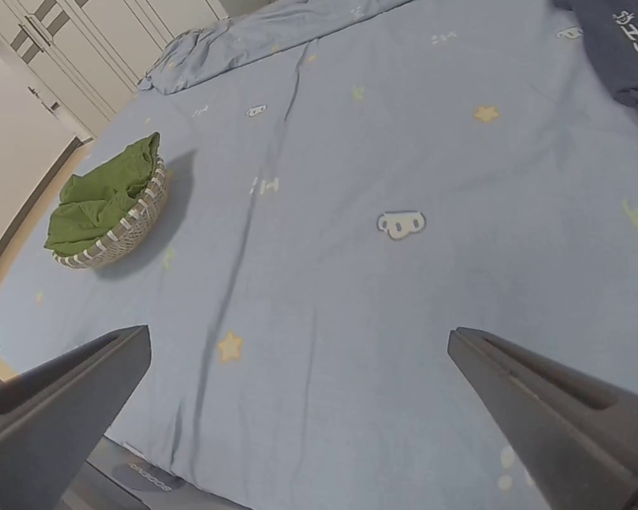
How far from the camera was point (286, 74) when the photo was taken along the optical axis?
66.9 cm

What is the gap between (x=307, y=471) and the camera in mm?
269

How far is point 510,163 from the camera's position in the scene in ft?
1.09

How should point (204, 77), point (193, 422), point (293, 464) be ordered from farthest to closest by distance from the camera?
point (204, 77), point (193, 422), point (293, 464)

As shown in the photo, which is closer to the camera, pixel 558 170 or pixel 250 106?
pixel 558 170

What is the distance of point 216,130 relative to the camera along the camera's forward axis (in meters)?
0.66

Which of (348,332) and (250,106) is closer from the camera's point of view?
(348,332)

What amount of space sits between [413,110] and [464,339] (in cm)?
42.6

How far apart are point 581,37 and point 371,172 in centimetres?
41.5

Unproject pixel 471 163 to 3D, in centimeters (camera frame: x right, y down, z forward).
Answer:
(18.1, -9.9, 35.7)

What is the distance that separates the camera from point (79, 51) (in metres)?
1.37

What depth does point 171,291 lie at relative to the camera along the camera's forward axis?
0.45 metres

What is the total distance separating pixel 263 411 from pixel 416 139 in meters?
0.37

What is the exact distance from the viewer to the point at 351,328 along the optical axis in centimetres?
32.3

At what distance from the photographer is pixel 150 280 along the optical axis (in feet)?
1.57

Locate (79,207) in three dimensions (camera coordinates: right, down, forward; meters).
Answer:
(-0.443, -0.069, 0.516)

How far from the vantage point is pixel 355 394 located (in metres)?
0.29

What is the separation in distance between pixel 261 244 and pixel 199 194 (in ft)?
0.66

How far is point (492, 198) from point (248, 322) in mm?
298

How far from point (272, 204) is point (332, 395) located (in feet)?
0.88

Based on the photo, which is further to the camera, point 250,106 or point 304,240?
point 250,106

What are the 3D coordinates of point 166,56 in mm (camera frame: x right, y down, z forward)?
(-602, -755, 1040)

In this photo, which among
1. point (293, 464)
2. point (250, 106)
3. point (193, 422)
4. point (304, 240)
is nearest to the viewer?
point (293, 464)
